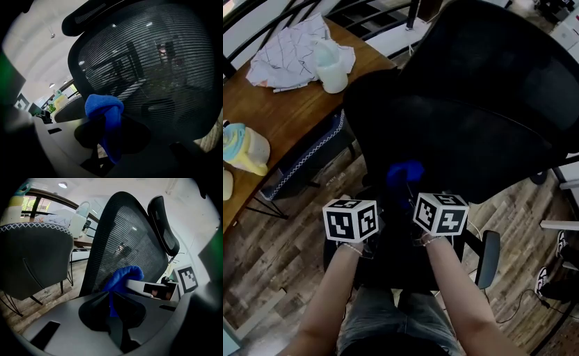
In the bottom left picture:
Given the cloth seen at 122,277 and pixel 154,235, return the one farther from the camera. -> Pixel 154,235
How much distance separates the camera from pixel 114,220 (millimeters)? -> Around 110 millimeters
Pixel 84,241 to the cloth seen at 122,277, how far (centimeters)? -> Around 30.9 centimeters
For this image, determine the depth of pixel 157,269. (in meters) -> Around 0.295 meters
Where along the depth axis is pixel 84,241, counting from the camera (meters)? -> Around 0.293 meters
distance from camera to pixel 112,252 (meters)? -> Around 0.157 meters
